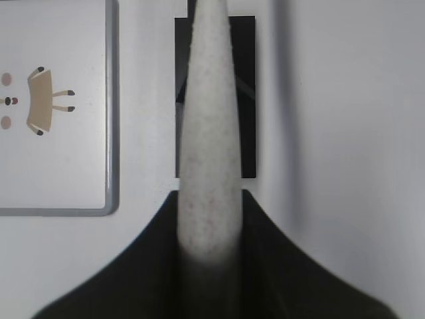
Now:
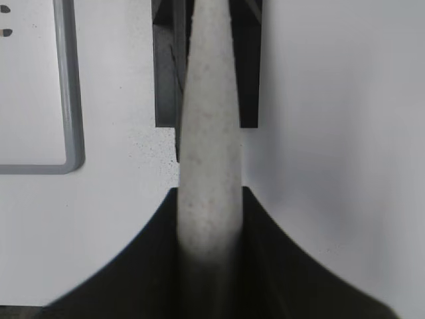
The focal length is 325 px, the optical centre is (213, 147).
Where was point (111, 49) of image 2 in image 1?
[144, 120]
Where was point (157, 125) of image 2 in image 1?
[176, 176]
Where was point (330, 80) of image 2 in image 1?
[312, 141]
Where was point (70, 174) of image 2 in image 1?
[105, 217]
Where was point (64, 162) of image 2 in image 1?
[102, 206]
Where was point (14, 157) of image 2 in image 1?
[64, 203]
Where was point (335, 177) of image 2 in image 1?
[324, 220]
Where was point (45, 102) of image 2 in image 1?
[93, 158]
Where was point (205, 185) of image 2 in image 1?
moved
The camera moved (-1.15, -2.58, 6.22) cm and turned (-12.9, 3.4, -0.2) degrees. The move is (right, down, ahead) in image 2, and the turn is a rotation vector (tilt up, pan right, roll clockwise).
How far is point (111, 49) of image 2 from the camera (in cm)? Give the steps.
Match in image 1: (144, 120)
Lens distortion: small
Without the rotation = (144, 120) rotated by (12.9, -3.4, 0.2) degrees = (120, 42)
Parallax in x = 120 - 111 = 9 px, too small to triangulate
Depth by eye: about 23.6 cm
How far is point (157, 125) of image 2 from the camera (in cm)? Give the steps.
Match in image 1: (176, 176)
Lens distortion: small
Without the rotation = (176, 176) rotated by (12.9, -3.4, 0.2) degrees = (156, 102)
Parallax in y = 102 - 125 = -23 px
Pixels from centre = 102 - 147 = -45 px
Depth = (focal length * move down - pixels from centre * move ahead) / parallax = (325 * (-2.58) - (-45) * 6.22) / (-23) = (-838.5 - (-279.9)) / (-23) = -558.6 / (-23) = 24.3 cm
